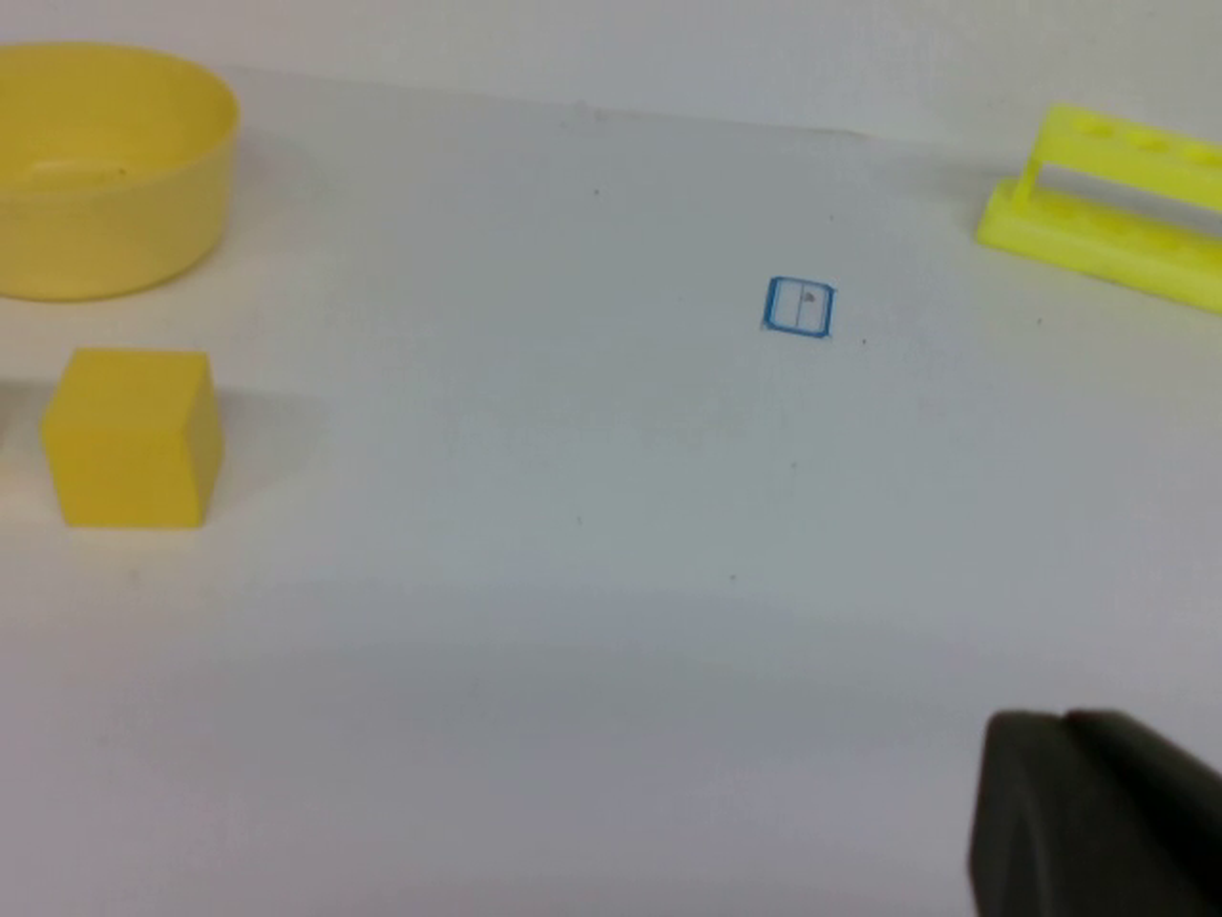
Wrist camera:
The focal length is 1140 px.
Which is the more distant of the outer yellow cube and the small blue label? Answer: The small blue label
From this photo, how wide is the outer yellow cube (centimetres)? Answer: 5.1 cm
